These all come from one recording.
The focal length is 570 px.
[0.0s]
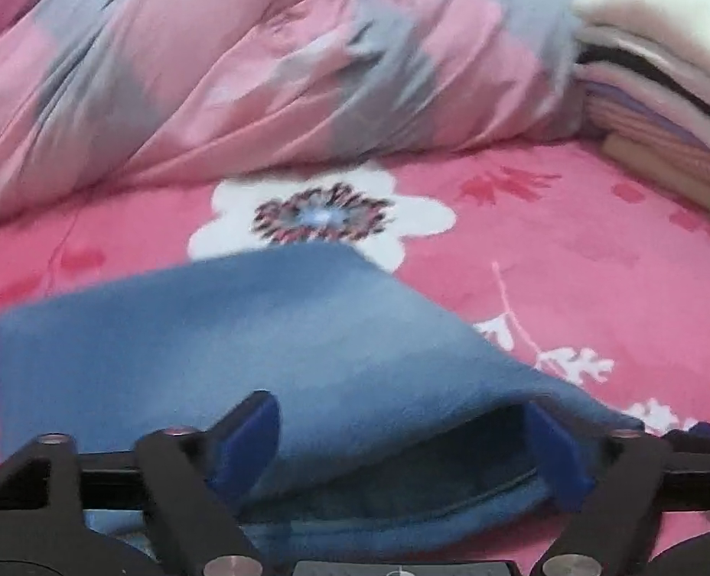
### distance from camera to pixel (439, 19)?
62.4 centimetres or so.

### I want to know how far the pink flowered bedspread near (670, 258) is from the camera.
The pink flowered bedspread near (670, 258) sits about 42.9 centimetres away.

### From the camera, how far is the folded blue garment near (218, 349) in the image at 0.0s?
About 26.7 centimetres from the camera.

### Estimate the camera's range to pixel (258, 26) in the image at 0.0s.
Its depth is about 65.0 centimetres.

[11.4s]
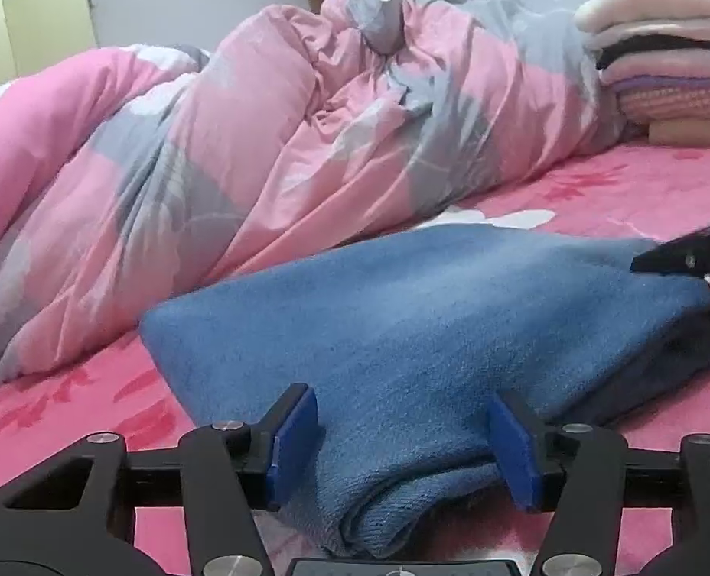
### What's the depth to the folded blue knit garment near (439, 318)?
Looks like 18.3 centimetres.

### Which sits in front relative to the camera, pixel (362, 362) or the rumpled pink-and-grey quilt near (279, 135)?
Pixel (362, 362), I think.

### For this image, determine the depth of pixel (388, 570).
Looks like 6.3 centimetres.

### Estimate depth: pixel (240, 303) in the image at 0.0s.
The depth is 29.9 centimetres.

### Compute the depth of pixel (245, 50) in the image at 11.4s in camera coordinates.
Its depth is about 70.0 centimetres.

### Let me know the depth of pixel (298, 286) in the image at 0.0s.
The depth is 32.1 centimetres.

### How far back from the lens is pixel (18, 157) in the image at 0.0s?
I'd estimate 49.2 centimetres.

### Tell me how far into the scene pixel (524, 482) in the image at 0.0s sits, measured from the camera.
It's 20.8 centimetres away.

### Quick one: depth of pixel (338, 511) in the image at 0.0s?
Maybe 19.0 centimetres.

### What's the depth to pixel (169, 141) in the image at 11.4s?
58.9 centimetres from the camera.

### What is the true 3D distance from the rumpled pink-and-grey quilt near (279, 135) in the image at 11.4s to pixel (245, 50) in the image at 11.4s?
They're about 14.3 centimetres apart.

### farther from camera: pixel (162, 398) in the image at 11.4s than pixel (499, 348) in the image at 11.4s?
Yes

